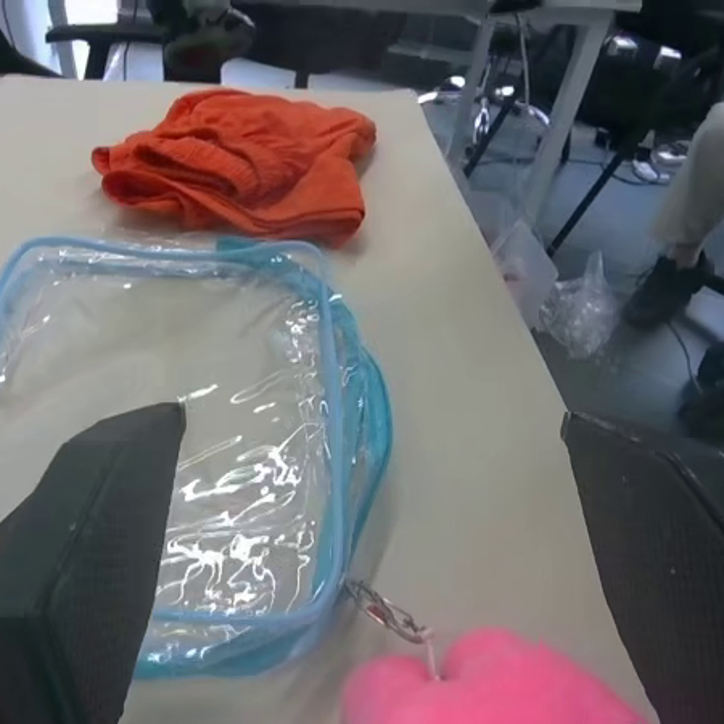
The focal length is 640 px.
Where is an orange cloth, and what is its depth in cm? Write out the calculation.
Location: (256, 164)
Edge pixels: (114, 146), (356, 180)
Size in pixels = √((356 - 114)² + (180 - 146)²) = 244 px
True size ≈ 17.8 cm
Distance = focal length × true size / size in pixels = 640 × 17.8 / 244 = 46.7 cm
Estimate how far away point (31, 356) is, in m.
0.336
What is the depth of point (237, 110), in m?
0.519
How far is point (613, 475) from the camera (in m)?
0.086
